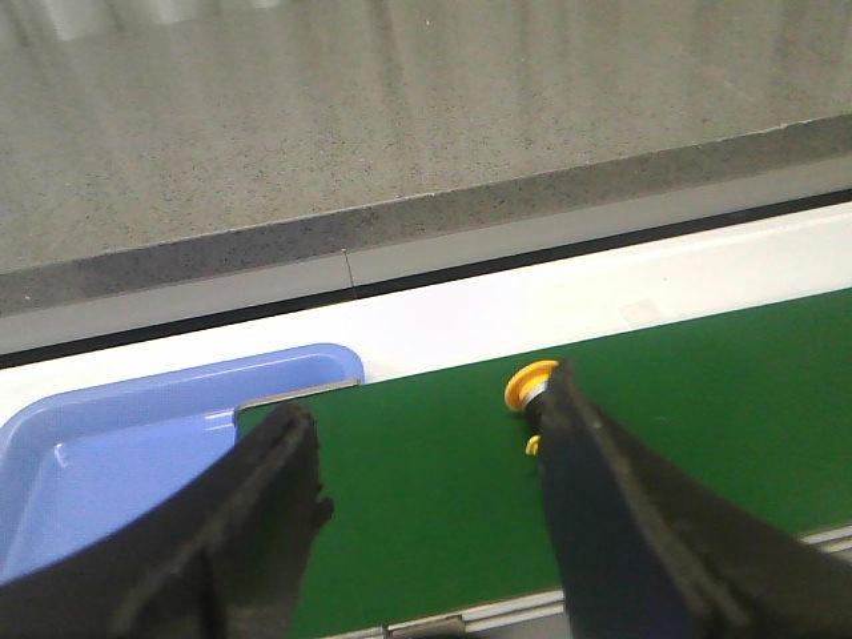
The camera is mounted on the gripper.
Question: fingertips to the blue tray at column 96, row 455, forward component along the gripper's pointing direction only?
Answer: 30.6cm

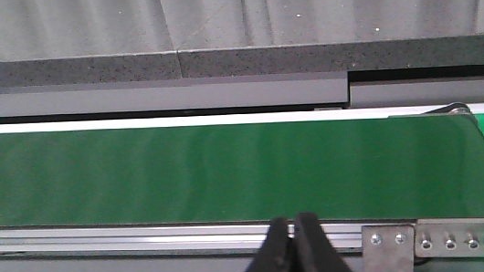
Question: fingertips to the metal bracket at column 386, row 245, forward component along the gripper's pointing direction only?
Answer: 12.9cm

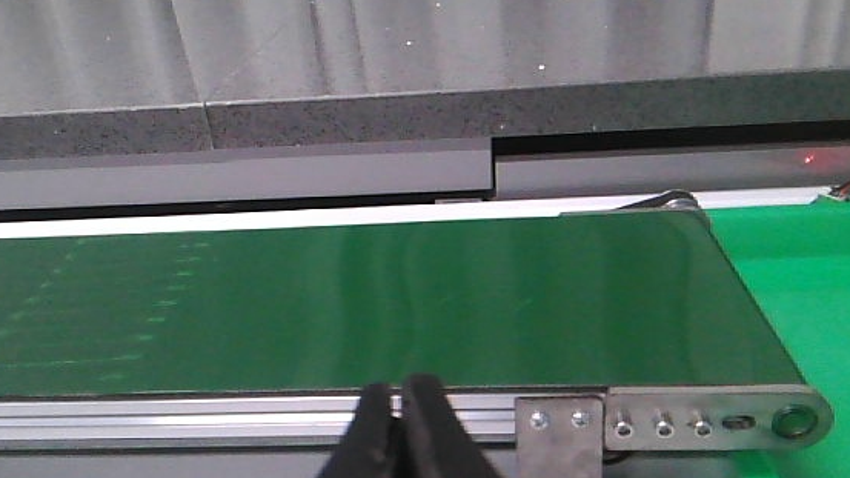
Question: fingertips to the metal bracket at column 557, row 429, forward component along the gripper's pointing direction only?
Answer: 13.0cm

